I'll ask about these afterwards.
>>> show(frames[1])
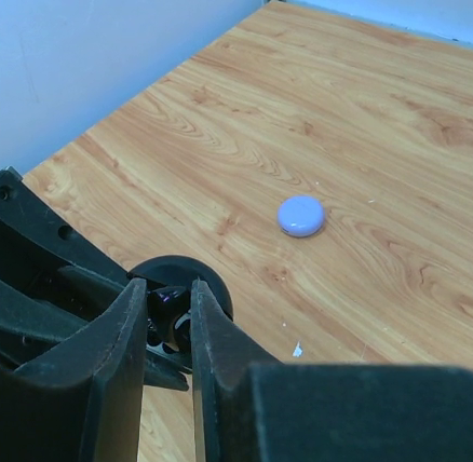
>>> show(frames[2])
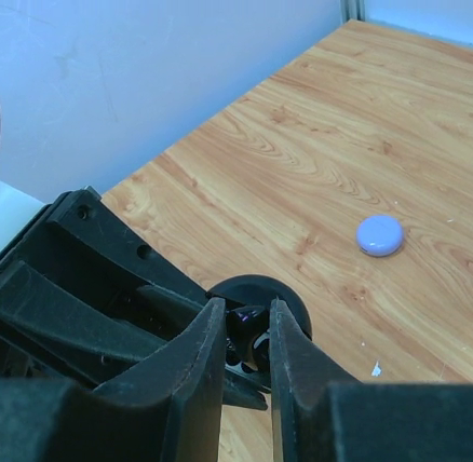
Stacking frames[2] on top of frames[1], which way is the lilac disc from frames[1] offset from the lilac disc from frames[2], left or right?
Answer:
left
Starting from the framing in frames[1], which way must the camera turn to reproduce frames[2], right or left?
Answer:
left
